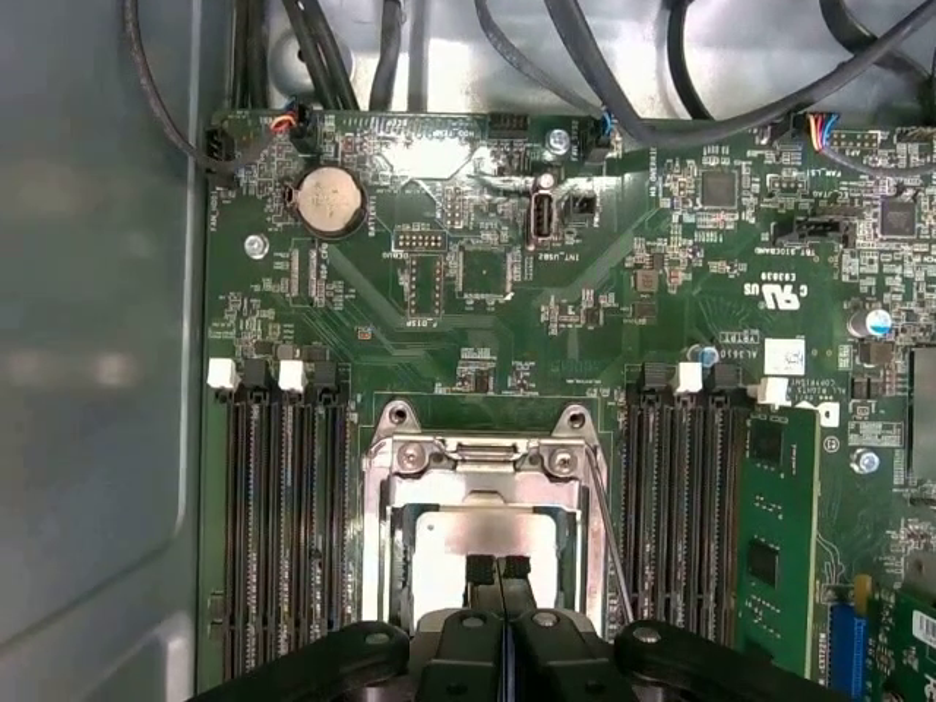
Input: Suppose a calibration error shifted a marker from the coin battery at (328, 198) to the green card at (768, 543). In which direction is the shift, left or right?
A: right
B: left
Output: A
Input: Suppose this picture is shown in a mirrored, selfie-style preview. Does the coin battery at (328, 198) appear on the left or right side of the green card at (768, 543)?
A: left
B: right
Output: B
